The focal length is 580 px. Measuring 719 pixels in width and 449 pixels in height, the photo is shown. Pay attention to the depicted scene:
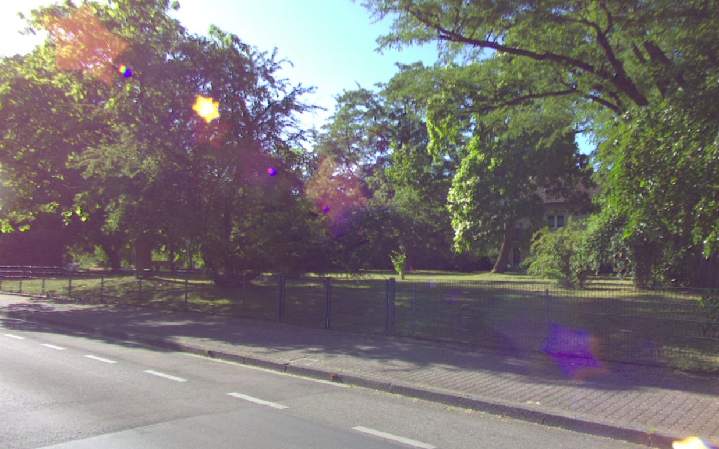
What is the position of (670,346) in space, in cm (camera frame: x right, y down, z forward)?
(440, 168, 803)

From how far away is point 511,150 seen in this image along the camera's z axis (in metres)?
29.4

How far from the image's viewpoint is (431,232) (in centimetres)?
1873

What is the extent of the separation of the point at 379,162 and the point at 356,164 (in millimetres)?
3975

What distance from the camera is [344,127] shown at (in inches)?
1795

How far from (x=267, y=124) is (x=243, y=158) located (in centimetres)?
193

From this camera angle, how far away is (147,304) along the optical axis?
57.4 feet

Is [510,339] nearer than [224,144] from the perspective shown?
Yes

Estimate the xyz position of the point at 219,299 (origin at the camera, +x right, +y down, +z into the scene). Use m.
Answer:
(-4.01, 2.10, 16.79)

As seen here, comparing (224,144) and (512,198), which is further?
(512,198)

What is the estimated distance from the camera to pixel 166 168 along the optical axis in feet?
44.0

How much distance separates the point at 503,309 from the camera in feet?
37.9

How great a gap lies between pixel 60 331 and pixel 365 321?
7.19 meters

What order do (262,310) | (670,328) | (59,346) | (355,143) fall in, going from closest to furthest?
(670,328) → (59,346) → (262,310) → (355,143)

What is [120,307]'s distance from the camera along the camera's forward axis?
1752 centimetres

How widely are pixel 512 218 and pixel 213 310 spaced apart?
17.9 meters

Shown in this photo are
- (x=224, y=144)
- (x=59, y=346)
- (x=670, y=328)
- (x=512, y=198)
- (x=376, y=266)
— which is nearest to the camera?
(x=670, y=328)

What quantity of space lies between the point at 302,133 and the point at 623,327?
10682 millimetres

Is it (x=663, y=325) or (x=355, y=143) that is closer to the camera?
(x=663, y=325)

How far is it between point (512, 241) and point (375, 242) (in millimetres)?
15749

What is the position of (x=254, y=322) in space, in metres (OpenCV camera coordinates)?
(-2.37, 2.16, 13.17)

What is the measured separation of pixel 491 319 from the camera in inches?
423

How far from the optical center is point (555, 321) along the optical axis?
10034 mm
